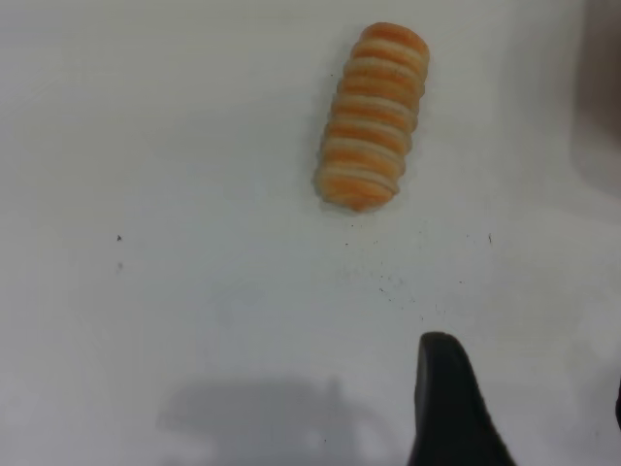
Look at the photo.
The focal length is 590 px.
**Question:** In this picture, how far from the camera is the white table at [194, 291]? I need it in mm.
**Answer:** ~425 mm

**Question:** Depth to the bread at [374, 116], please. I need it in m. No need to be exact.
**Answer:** ~0.43 m

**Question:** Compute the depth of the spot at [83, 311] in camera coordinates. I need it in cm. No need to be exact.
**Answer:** ~42 cm

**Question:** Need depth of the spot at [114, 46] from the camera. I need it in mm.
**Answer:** ~469 mm

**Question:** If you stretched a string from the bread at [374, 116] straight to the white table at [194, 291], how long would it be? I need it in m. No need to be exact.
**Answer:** ~0.18 m

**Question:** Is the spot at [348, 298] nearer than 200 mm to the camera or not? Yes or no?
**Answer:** No

